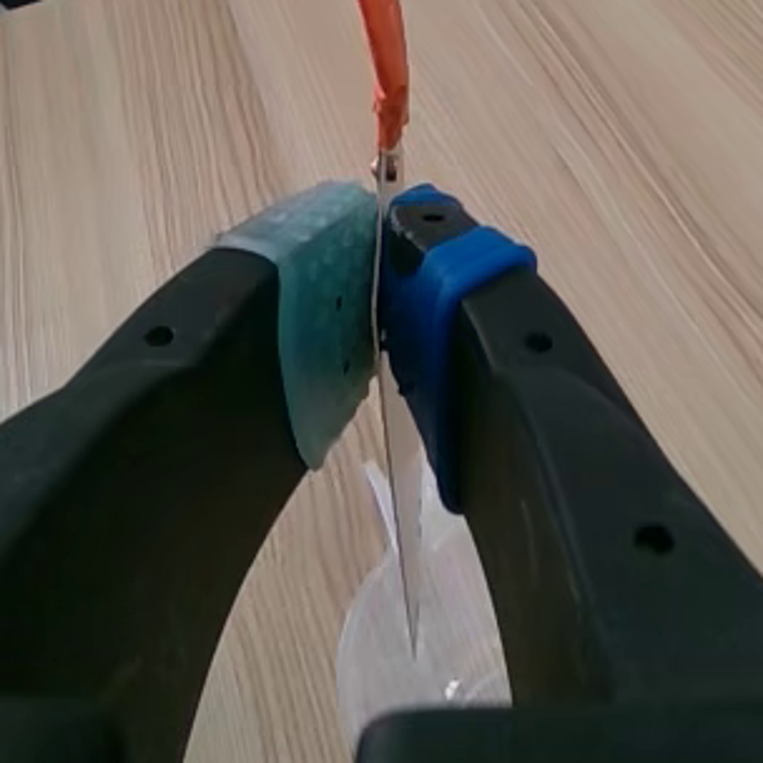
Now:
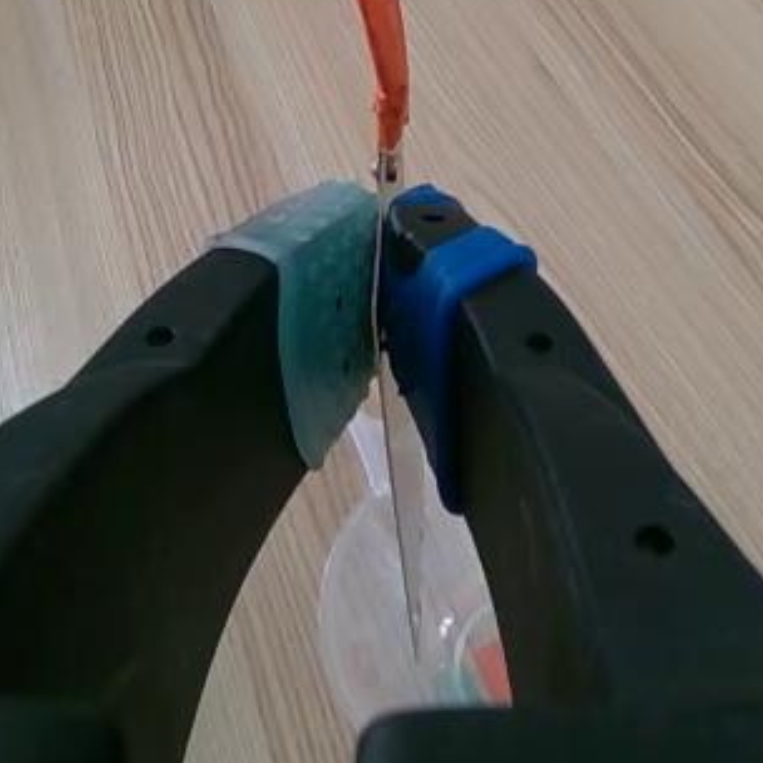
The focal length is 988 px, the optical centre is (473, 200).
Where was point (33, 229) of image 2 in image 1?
[79, 292]
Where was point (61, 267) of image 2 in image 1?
[103, 329]
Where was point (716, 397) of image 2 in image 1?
[717, 491]
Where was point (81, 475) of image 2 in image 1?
on the gripper
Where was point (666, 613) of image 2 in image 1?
on the gripper
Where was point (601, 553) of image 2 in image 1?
on the gripper
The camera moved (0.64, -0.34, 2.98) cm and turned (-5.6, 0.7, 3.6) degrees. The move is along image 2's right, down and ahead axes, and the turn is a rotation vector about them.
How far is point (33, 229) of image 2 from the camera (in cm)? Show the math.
Same point in image 1: (79, 292)
Lens distortion: small
With the camera's turn undone = (79, 292) rotated by (5.6, -0.7, -3.6) degrees = (71, 220)
Disparity in x = 71 − 33 = 38 px
Pixels from centre = 71 − 473 = -402 px
Depth = (focal length × move right − pixels from centre × move ahead) ÷ disparity = (988 × 0.64 − (-402) × 2.98) ÷ 38 = (632.32 − (-1197.96)) ÷ 38 = 1830.28 ÷ 38 = 48.2 cm
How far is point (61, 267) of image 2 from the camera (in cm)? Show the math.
Same point in image 1: (103, 329)
Lens distortion: small
With the camera's turn undone = (103, 329) rotated by (5.6, -0.7, -3.6) degrees = (98, 255)
Disparity in x = 98 − 61 = 37 px
Pixels from centre = 98 − 473 = -375 px
Depth = (focal length × move right − pixels from centre × move ahead) ÷ disparity = (988 × 0.64 − (-375) × 2.98) ÷ 37 = (632.32 − (-1117.5)) ÷ 37 = 1749.82 ÷ 37 = 47.3 cm
